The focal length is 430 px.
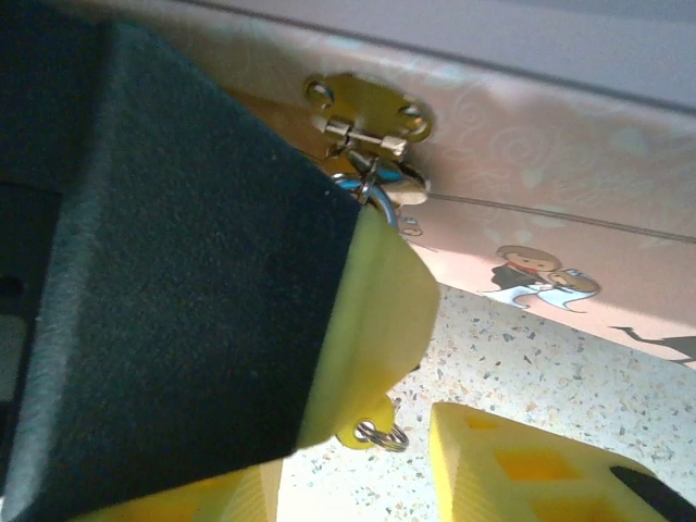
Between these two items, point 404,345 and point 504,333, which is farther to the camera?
point 504,333

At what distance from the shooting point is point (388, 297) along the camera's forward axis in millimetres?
66

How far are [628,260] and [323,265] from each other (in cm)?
6.8

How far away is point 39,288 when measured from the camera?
47 millimetres

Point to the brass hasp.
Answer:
(369,107)

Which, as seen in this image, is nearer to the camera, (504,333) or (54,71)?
(54,71)

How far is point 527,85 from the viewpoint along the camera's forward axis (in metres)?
0.055

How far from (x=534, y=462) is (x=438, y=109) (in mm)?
60

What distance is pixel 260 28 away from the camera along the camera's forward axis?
0.209 ft

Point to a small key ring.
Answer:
(383,436)

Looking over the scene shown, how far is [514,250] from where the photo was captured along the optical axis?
0.325ft

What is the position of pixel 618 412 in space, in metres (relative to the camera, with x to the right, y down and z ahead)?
(0.109, 0.060, 0.171)

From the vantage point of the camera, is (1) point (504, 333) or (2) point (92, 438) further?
(1) point (504, 333)

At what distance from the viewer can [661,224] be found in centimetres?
7.2

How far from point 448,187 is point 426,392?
0.121m

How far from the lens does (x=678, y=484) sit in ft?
0.544

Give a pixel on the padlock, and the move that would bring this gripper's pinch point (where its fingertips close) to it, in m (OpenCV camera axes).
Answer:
(369, 190), offset (0.003, -0.050, -0.005)

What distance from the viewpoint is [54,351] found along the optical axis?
1.82 inches

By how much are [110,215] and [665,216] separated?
82mm

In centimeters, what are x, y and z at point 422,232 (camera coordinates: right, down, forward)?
(1.8, -0.8, 10.7)
